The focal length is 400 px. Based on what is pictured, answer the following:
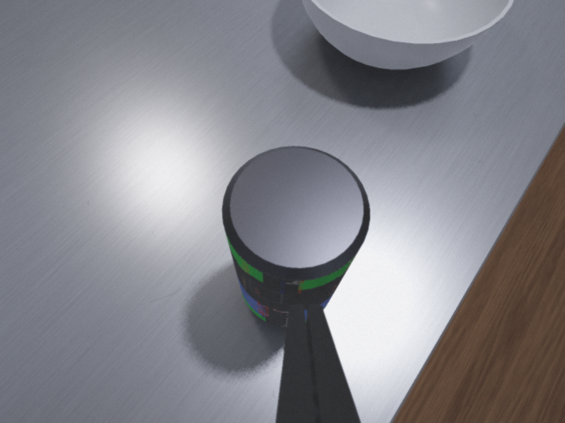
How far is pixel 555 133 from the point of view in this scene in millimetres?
346

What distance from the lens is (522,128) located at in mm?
347

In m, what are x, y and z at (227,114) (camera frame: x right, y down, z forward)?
(-0.047, -0.084, 0.346)

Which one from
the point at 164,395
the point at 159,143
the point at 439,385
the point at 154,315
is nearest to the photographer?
the point at 164,395

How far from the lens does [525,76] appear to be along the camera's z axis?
37.4 centimetres

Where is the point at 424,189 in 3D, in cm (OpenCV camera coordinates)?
(11.3, -1.8, 31.9)

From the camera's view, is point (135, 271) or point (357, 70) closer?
point (135, 271)

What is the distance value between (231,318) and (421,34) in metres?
0.318

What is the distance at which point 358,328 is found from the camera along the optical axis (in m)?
0.272

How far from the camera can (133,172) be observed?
319mm

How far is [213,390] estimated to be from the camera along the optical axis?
25.3 cm

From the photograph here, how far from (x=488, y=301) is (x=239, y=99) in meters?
0.799

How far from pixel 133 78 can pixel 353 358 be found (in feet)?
0.977

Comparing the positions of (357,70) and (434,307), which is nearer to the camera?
(434,307)

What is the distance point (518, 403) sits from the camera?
81.2 cm

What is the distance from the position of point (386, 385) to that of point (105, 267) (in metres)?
0.207

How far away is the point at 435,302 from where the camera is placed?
0.920ft
